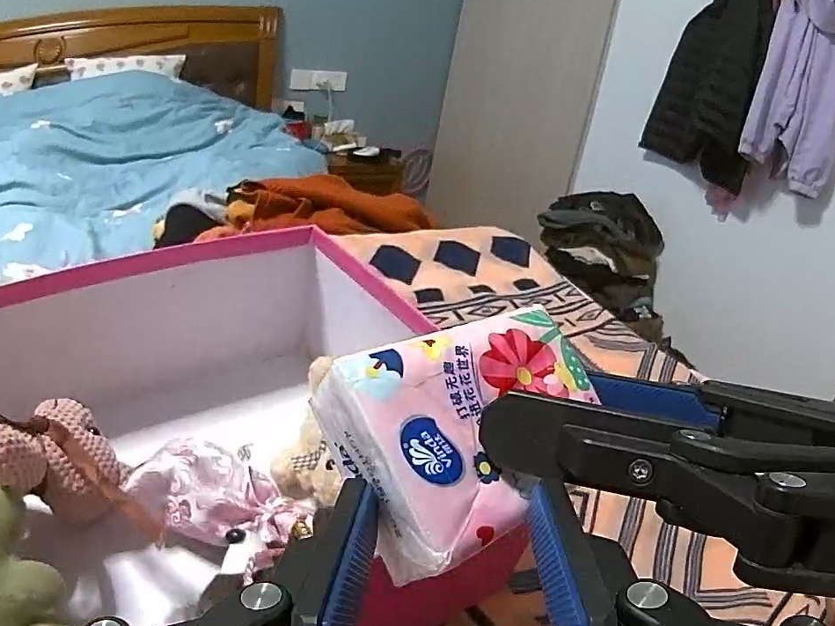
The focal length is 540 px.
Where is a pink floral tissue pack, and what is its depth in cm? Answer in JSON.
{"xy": [427, 431], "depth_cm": 12.1}
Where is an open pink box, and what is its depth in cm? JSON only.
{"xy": [119, 282], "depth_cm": 27.7}
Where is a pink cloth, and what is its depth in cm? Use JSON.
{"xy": [207, 493], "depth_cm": 23.8}
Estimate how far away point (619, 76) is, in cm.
158.5
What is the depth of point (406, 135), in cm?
236.2
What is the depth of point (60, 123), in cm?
112.1
